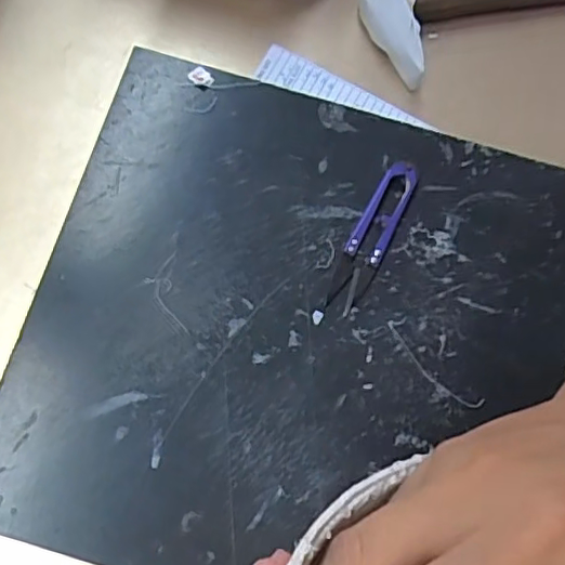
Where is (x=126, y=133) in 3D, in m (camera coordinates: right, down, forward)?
(-0.096, -0.091, 0.384)

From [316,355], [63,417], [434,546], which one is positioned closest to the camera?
[434,546]

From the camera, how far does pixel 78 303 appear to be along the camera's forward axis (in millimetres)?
349

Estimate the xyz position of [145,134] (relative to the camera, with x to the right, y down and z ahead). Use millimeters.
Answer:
(-84, -90, 386)

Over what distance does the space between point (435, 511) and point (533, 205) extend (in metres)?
0.30

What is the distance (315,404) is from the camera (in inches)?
13.75

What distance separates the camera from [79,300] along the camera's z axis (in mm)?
349

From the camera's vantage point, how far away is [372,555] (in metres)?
0.15

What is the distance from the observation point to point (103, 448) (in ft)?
1.06

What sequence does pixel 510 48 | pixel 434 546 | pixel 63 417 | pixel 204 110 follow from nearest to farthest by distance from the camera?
1. pixel 434 546
2. pixel 63 417
3. pixel 204 110
4. pixel 510 48

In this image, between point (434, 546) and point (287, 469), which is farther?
point (287, 469)

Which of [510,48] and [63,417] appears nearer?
[63,417]

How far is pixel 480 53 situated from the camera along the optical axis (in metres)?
0.48

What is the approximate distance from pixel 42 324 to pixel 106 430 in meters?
0.07

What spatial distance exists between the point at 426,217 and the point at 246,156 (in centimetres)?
11.6

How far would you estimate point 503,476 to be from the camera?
15.6cm

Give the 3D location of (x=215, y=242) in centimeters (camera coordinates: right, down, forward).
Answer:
(-3.9, -2.3, 37.1)

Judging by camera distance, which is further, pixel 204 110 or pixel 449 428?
pixel 204 110

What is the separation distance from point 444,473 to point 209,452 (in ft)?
0.62

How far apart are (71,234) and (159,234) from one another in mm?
53

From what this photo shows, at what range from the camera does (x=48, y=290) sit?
0.35 m

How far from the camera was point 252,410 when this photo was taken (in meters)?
0.34

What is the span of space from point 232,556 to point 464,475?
19.3 cm
